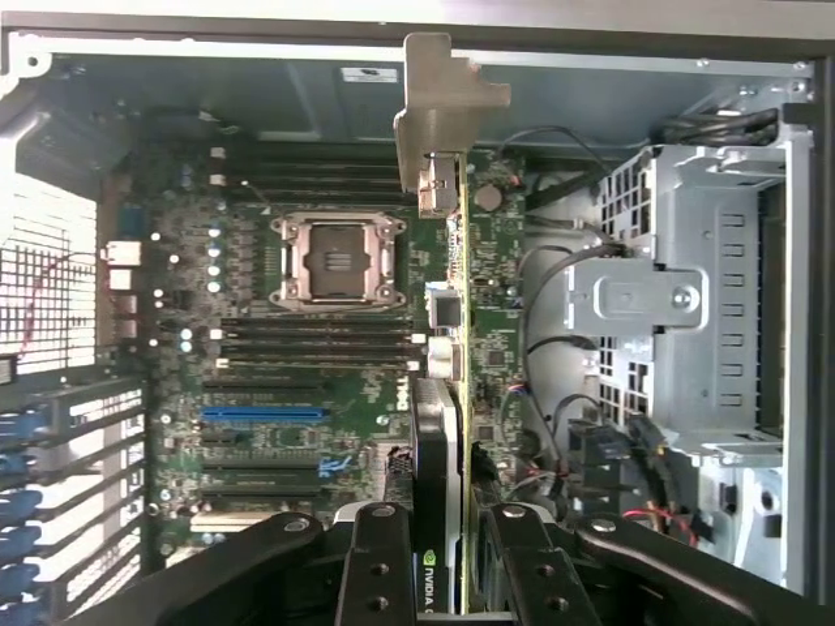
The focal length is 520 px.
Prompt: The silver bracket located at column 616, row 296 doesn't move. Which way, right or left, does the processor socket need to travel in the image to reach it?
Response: Right.

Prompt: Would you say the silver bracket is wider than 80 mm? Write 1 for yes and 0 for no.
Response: 0

